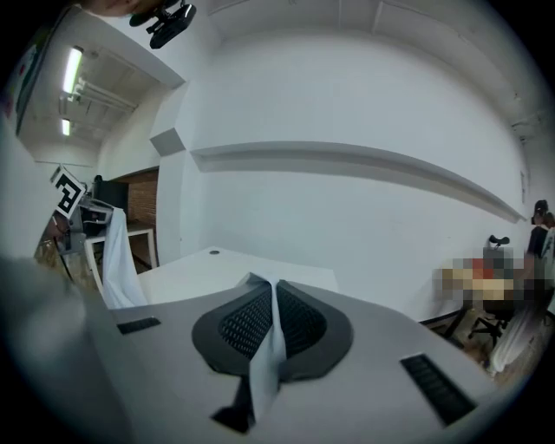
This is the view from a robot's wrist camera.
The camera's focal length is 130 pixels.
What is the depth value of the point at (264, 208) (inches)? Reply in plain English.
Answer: Its depth is about 34.5 inches.
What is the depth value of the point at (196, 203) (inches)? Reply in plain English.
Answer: Its depth is about 40.2 inches.
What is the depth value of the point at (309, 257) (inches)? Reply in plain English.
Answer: Its depth is about 32.3 inches.
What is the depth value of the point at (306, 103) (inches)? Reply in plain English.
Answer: Its depth is about 25.4 inches.
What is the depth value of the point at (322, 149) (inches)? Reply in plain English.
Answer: Its depth is about 28.4 inches.
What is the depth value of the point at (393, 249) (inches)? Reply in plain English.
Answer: Its depth is about 27.7 inches.
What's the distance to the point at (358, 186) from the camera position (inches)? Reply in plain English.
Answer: Around 27.7 inches.
